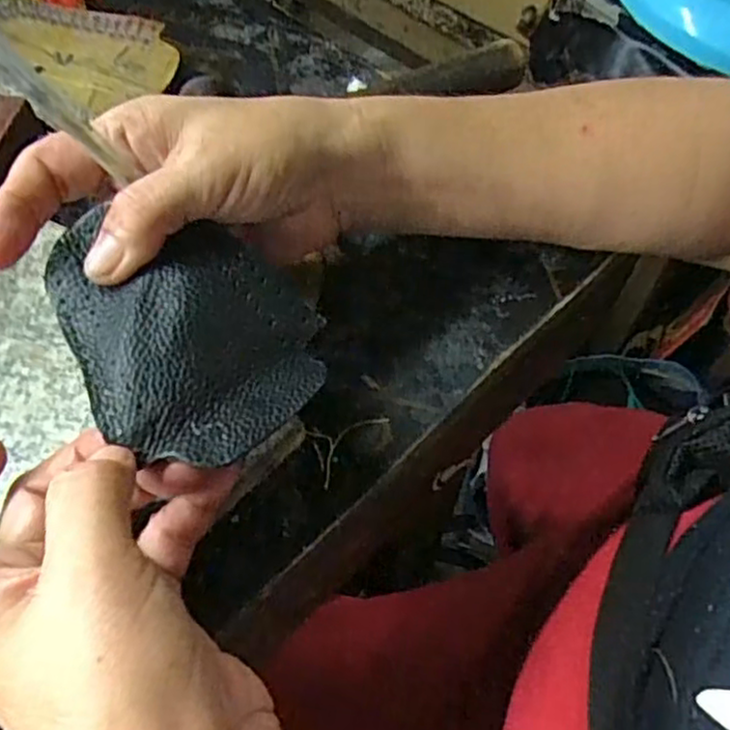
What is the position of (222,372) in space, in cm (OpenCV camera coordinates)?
(-4.9, 0.2, 23.7)

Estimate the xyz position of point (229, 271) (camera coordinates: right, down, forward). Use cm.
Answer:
(-5.0, -3.4, 25.2)

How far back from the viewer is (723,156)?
0.297 metres

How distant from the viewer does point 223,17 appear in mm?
444

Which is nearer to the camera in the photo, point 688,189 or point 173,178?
point 173,178

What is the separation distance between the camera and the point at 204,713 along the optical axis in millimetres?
168

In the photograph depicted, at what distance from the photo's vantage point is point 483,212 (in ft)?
0.981

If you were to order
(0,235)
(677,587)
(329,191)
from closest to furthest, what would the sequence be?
(0,235) → (329,191) → (677,587)

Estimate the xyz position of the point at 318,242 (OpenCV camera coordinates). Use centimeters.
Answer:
(-2.0, -5.1, 28.8)

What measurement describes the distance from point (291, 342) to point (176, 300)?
0.043 meters

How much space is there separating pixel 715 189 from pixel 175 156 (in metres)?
0.225

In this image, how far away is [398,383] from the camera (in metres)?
0.297

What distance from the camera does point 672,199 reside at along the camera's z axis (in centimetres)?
29.7

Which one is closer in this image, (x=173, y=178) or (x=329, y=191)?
(x=173, y=178)

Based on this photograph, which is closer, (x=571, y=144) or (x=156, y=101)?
(x=156, y=101)

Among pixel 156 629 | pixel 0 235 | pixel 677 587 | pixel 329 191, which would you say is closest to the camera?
pixel 156 629

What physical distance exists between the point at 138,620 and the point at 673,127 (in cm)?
27.8

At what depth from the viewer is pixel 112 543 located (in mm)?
175

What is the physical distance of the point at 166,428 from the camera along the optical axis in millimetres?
221

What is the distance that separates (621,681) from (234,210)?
0.248 metres

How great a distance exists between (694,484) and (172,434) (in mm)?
273

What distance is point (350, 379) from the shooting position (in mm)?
298

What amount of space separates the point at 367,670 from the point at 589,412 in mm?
293
